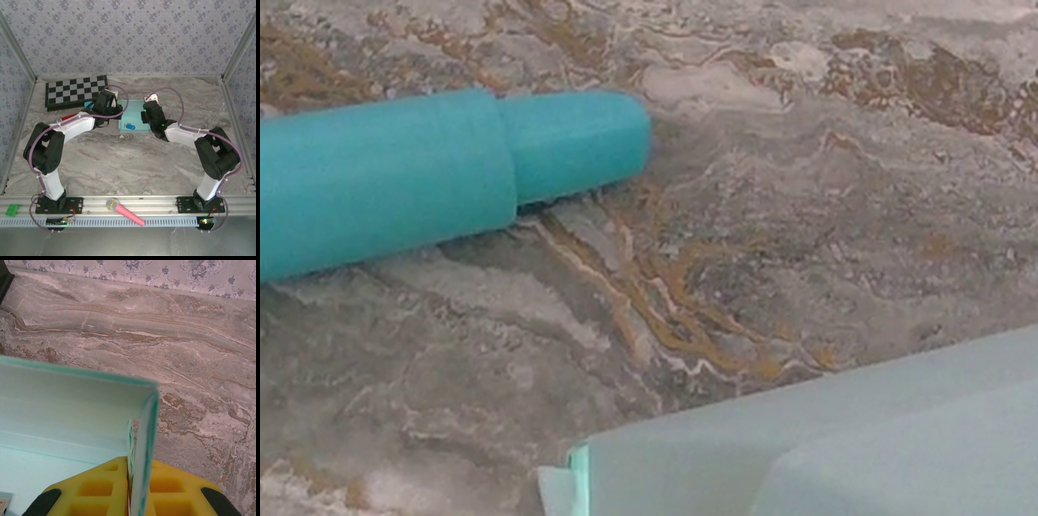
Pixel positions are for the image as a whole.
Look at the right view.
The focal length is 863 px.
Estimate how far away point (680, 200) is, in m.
0.222
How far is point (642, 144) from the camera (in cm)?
20.4
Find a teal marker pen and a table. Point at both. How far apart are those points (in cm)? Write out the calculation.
Teal marker pen: pixel (263, 204), depth ≈ 16.6 cm
Table: pixel (898, 40), depth ≈ 25.8 cm
Offset in the image plane ≈ 15.7 cm
Depth offset = 25.8 - 16.6 = 9.2 cm
Total distance = √(offset in the image plane² + depth offset²) = √(15.7² + 9.2²) = 18.2 cm
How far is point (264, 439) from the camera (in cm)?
18.0
